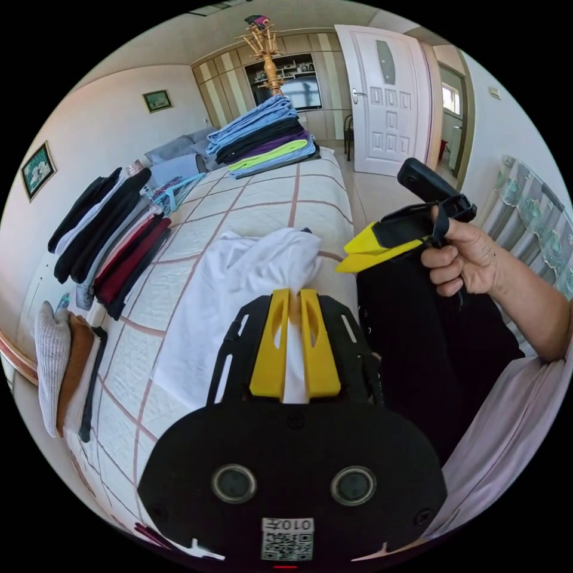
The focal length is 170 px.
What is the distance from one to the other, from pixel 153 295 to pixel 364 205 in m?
1.71

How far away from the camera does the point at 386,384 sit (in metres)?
0.22

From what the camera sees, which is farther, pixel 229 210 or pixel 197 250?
pixel 229 210

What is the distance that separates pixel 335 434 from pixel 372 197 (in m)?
1.94

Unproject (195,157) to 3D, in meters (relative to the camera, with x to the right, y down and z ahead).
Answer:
(-1.052, -1.532, 1.339)

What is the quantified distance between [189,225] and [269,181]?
0.33 metres

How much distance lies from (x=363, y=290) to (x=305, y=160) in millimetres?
646

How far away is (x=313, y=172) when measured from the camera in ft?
1.72

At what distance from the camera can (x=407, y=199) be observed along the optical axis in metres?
1.36

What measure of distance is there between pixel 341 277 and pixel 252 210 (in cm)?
32.2

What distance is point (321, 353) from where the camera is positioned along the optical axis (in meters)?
0.08

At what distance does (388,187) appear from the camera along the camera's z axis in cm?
151.6

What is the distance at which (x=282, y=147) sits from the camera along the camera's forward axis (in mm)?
548

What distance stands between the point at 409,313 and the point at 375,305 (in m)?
0.07

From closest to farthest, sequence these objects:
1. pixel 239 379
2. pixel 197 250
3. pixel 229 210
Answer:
pixel 239 379 → pixel 197 250 → pixel 229 210

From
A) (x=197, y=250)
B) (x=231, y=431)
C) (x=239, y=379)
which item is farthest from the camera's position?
(x=197, y=250)

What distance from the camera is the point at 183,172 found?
1461 millimetres

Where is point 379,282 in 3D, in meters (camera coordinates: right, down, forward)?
(0.180, -0.020, 0.301)

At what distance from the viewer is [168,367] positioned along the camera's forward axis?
9.03 inches

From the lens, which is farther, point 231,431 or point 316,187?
point 316,187

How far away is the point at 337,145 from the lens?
249.3 centimetres

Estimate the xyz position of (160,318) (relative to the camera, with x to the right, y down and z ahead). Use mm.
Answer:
(-276, 56, 295)

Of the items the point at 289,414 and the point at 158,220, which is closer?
the point at 289,414
